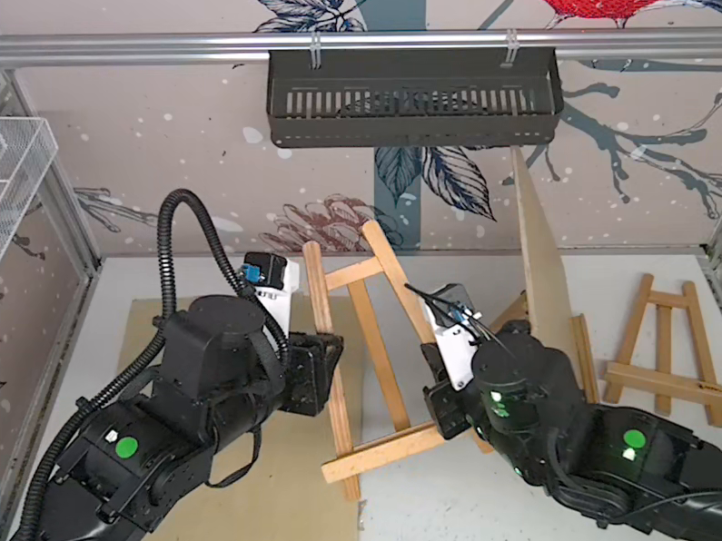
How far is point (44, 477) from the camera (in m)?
0.449
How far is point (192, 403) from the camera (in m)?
0.479
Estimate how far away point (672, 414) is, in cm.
100.7
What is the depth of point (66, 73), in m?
1.003
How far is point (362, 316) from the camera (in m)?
0.724
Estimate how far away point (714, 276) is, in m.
1.247
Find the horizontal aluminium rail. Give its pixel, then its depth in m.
(511, 50), 0.916 m
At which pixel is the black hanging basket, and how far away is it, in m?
(327, 98), 1.078 m
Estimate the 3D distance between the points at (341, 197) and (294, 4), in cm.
35.3
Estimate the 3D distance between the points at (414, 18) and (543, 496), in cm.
70.5
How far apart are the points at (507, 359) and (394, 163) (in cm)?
70.6
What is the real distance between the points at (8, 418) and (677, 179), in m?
1.175
